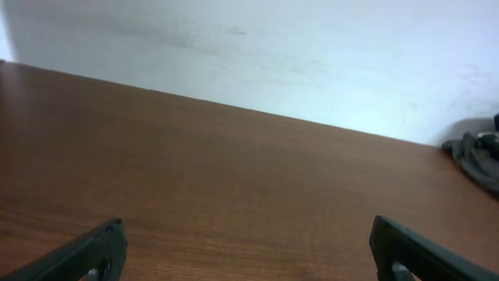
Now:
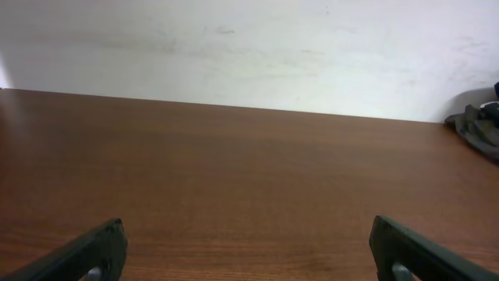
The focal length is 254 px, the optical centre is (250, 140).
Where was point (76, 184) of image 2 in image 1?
[72, 167]
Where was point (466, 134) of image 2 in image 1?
[462, 161]
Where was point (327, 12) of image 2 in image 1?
[340, 26]
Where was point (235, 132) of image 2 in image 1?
[237, 133]
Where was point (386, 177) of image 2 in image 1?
[381, 194]
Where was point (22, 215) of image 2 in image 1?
[15, 192]
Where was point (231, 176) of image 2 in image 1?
[230, 176]
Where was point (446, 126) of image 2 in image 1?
[443, 151]
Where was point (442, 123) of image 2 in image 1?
[439, 148]
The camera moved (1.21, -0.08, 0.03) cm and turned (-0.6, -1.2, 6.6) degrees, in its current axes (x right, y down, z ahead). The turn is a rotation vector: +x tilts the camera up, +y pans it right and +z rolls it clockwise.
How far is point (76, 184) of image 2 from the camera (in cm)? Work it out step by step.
Same point in image 1: (72, 167)
Lens distortion: small
Corrected for the turn = (72, 167) rotated by (0.6, 1.2, -6.6) degrees = (84, 184)
Disparity in x = 84 - 76 = 8 px, too small to triangulate
Depth: about 34.3 cm
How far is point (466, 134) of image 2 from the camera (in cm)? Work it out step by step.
Same point in image 1: (462, 161)
Lens distortion: small
Corrected for the turn = (462, 161) rotated by (0.6, 1.2, -6.6) degrees = (472, 133)
Disparity in x = 472 - 466 = 6 px, too small to triangulate
Depth: about 58.9 cm
